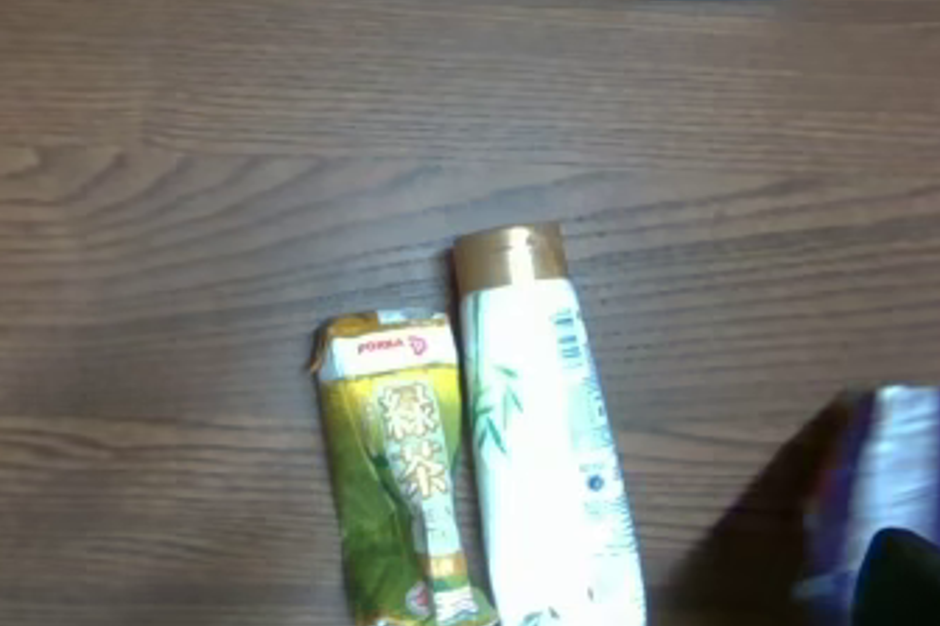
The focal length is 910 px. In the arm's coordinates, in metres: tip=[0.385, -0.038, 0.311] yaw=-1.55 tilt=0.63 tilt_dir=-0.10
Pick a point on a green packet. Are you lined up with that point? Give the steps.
Green packet: at (390, 356)
Where the gripper would land if lowered straight down: (291, 454)
Gap right in the picture ~ 0.038 m
Gap up in the picture ~ 0.041 m
Picture right, in the arm's axes = (cos(yaw), sin(yaw)) = (cos(-1.55), sin(-1.55)) = (0.021, -1.000)
Picture up, in the arm's axes = (-sin(yaw), cos(yaw)) = (1.000, 0.021)
Move = gap right * picture right + gap up * picture up = 0.038 * (0.021, -1.000) + 0.041 * (1.000, 0.021) = (0.042, -0.037) m
Target = tip + move = (0.385, -0.038) + (0.042, -0.037) = (0.427, -0.075) m
Distance to move = sqrt(0.042**2 + (-0.037)**2) = 0.056 m
Lined up (within 0.02 m)? 0.056 >= 0.02, so no
